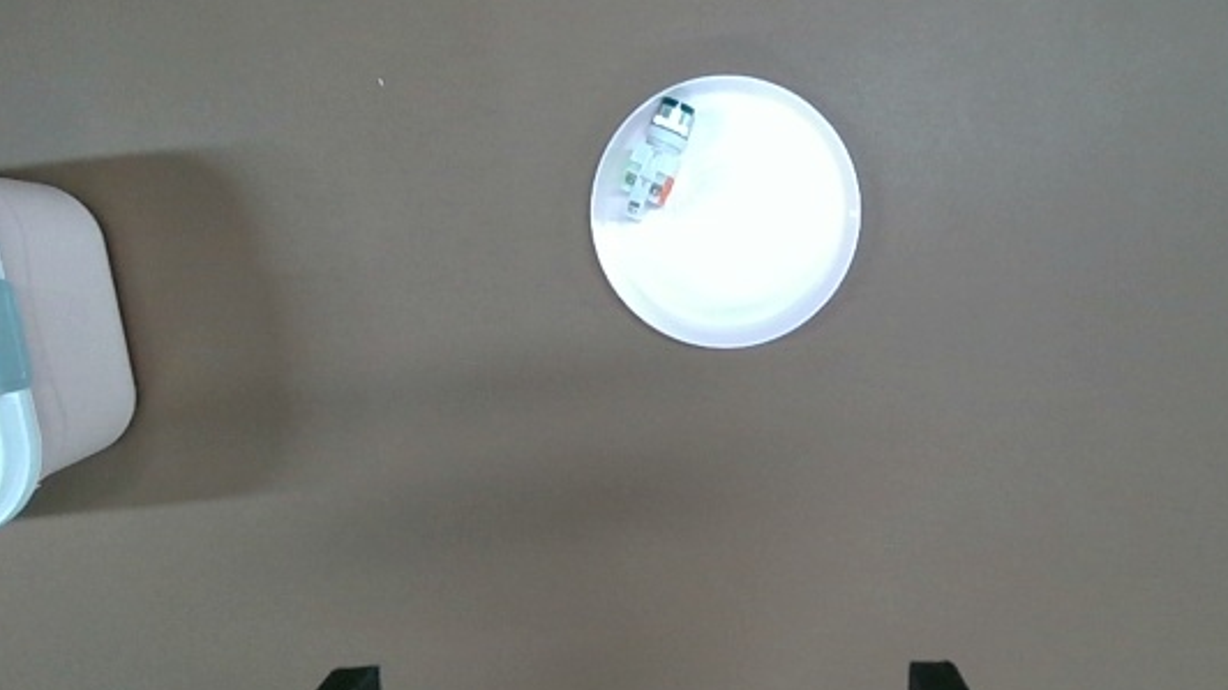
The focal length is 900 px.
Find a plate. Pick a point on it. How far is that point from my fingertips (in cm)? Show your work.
Where the fingertips would meet: pixel (646, 682), depth ≈ 16.4 cm
Plate: pixel (742, 255), depth ≈ 62.3 cm
Ahead = object depth − fingertip depth = 62.3 − 16.4 = 45.9 cm
Right of the fingertips ≈ 3.7 cm
Down from the fingertips ≈ -13.1 cm
Distance = √(ahead² + right² + down²) = √(45.9² + 3.7² + (-13.1)²) = 47.9 cm
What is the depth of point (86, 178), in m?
0.638
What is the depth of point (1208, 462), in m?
0.638
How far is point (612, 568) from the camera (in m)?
0.669
